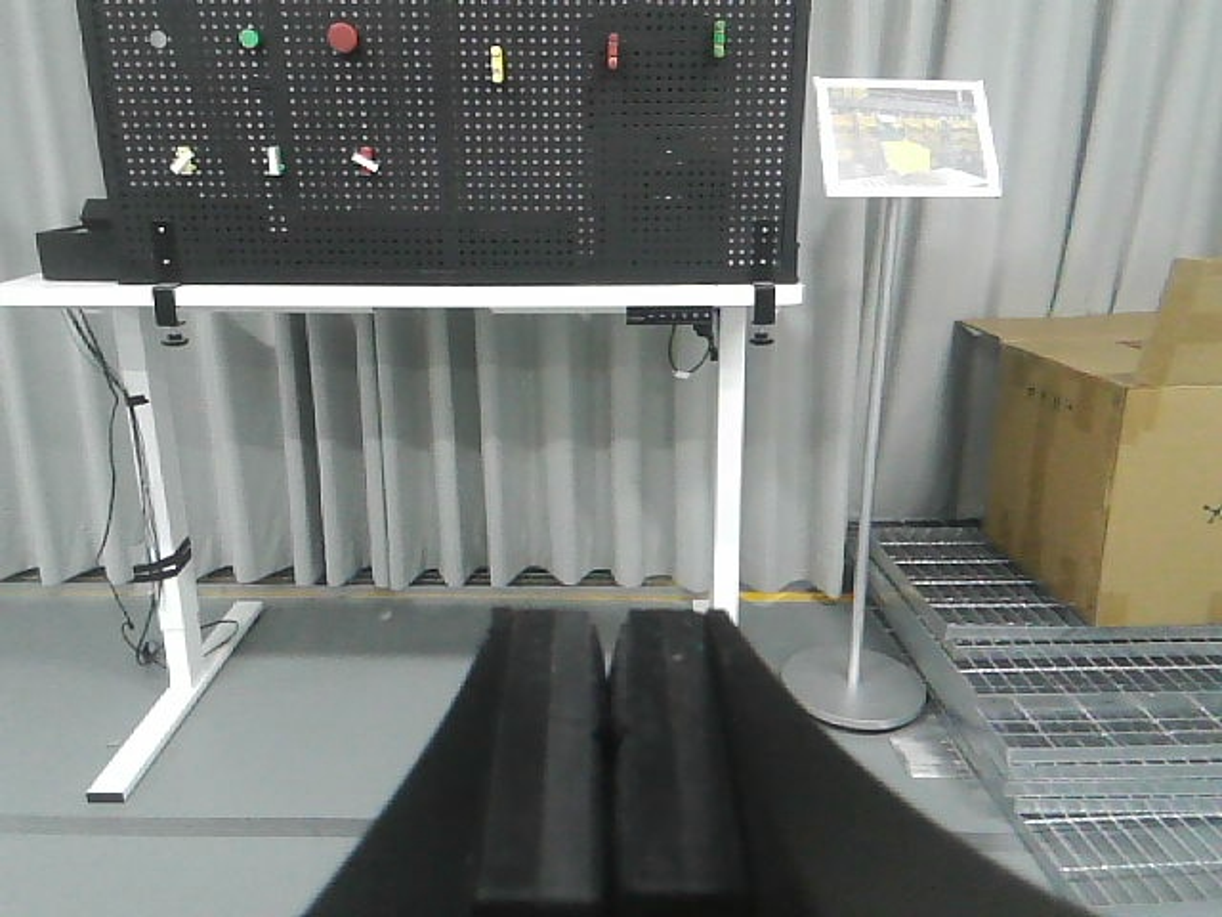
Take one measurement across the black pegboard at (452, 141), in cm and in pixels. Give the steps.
Physical size ≈ 98.0 cm
Endpoints: (100, 141), (800, 141)
Size in the image = 800 - 100 = 700 px
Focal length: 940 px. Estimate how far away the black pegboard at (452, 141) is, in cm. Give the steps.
Distance from the camera = focal length · physical size / size in the image = 940 · 98.0 / 700 = 131.6 cm
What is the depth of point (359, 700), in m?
1.847
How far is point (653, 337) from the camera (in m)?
2.092
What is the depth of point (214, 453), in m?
2.199
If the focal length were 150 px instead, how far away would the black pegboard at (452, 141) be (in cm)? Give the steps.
Distance from the camera = focal length · physical size / size in the image = 150 · 98.0 / 700 = 21.0 cm
